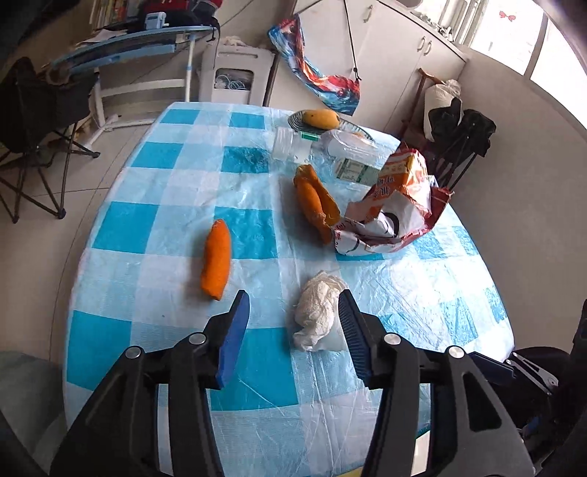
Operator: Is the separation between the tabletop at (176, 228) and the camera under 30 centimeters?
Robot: yes
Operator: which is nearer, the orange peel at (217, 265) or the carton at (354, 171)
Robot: the orange peel
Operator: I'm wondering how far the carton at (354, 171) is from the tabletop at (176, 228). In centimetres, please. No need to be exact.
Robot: 20 centimeters
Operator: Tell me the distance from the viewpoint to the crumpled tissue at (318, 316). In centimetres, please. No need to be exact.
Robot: 14 centimeters
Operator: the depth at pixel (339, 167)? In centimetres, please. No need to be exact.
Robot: 24 centimeters
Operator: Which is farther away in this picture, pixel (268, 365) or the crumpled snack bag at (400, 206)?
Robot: the crumpled snack bag at (400, 206)
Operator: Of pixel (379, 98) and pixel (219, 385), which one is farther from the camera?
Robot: pixel (379, 98)
